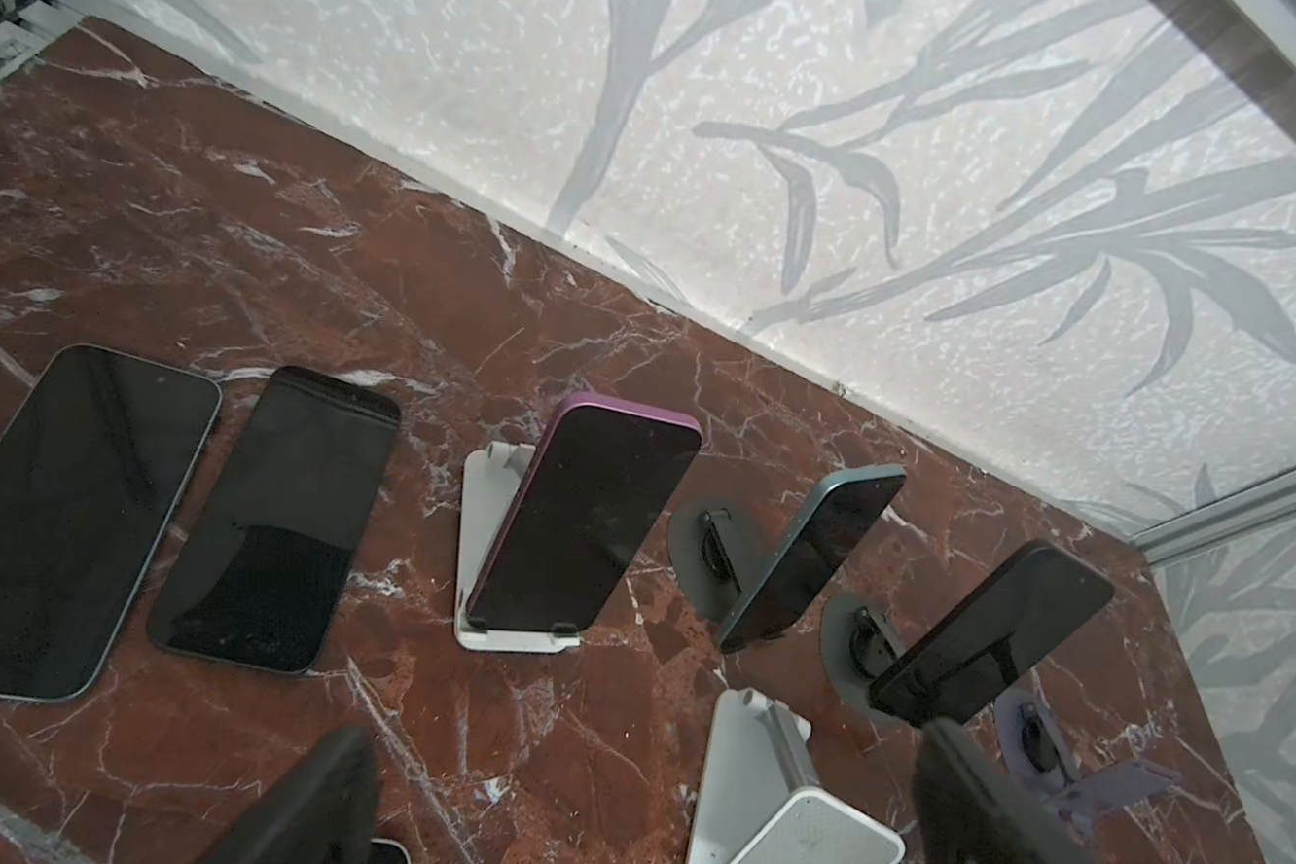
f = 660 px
Checking: how far is the black phone at pixel (264, 564) from the purple phone at pixel (614, 454)?
Answer: 17.8cm
Depth check: which is nearer the camera, the white stand at pixel (497, 467) or the purple phone at pixel (614, 454)?
Answer: The purple phone
How far away from the viewer does the black phone at pixel (264, 564) sit?
Answer: 31.2cm
How long is the black phone at pixel (264, 564) at its longest point?
Answer: 14.3cm
